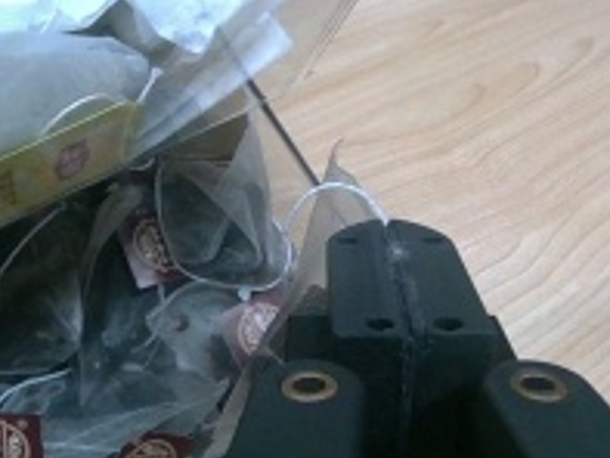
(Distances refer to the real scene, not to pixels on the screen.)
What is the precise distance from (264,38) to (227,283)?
0.076 meters

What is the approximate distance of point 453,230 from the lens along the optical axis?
0.304 meters

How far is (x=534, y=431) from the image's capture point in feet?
0.215

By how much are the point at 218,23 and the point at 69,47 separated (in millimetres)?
25

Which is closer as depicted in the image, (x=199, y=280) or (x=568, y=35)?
(x=199, y=280)

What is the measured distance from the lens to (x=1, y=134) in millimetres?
98

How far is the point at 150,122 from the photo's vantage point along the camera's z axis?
0.124 meters

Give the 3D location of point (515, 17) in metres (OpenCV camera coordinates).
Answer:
(0.132, -0.133, 0.424)

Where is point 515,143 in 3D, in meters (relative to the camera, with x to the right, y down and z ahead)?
(0.108, -0.043, 0.344)

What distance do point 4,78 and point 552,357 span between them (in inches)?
9.04

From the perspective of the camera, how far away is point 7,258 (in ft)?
0.552

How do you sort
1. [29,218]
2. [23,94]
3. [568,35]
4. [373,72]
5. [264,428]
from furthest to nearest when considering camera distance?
[568,35] → [373,72] → [29,218] → [23,94] → [264,428]

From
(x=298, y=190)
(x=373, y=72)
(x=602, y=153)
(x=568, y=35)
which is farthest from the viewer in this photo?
(x=568, y=35)

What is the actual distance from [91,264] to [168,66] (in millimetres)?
72

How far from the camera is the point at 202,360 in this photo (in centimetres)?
18.3

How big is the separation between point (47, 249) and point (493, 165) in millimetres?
231

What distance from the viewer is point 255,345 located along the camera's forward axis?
0.171 meters

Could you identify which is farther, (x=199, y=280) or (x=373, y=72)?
(x=373, y=72)

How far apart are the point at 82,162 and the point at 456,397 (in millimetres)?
78

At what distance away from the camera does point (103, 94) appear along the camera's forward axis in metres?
0.108

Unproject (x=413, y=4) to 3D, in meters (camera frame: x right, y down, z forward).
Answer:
(0.069, -0.141, 0.429)

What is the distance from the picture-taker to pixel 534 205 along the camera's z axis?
0.316m

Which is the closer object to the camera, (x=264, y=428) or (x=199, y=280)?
(x=264, y=428)
